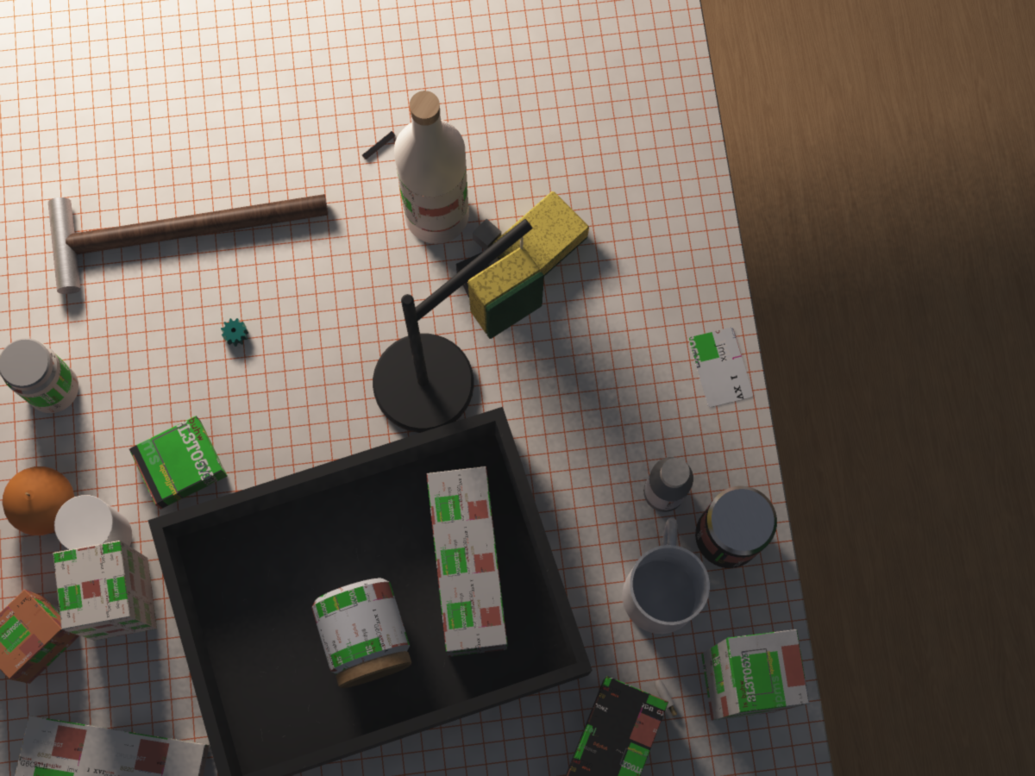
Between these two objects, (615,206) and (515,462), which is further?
(615,206)

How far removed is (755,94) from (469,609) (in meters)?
1.293

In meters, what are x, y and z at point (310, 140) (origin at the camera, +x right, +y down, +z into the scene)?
(-0.247, -0.295, 1.830)

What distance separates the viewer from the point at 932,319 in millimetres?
2493

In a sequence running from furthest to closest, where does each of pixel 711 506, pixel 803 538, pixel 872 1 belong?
pixel 872 1 → pixel 803 538 → pixel 711 506

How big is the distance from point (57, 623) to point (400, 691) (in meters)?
0.371

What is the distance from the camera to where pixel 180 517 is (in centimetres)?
164.0

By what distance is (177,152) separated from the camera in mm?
1824

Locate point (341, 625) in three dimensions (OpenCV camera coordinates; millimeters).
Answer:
(-184, 248, 1601)

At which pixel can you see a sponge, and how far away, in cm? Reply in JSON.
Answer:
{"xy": [550, 233], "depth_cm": 176.8}

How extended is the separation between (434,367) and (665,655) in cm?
41.4

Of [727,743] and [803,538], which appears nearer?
[727,743]

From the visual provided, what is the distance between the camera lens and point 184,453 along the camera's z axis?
5.588 ft

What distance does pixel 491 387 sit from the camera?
175.7 cm

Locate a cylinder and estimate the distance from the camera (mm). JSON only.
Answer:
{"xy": [90, 523], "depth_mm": 1622}

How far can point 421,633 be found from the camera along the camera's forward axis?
1.683 metres

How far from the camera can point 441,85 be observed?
1849 millimetres

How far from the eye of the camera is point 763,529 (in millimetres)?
1608

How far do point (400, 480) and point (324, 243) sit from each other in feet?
0.980
